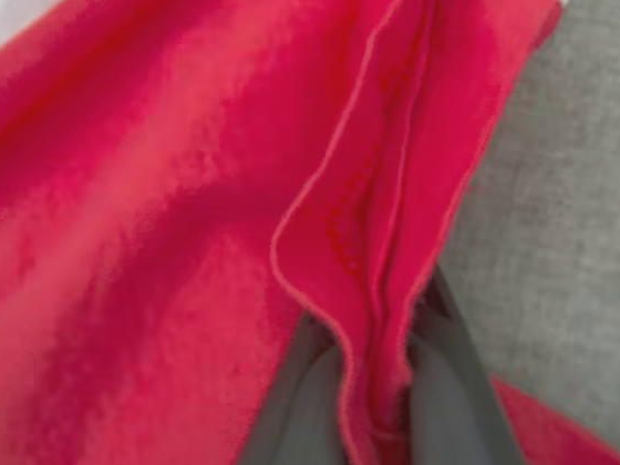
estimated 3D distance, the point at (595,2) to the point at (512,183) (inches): 1.5
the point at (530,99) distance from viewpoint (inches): 3.8
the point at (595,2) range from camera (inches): 3.8
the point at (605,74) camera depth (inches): 3.7
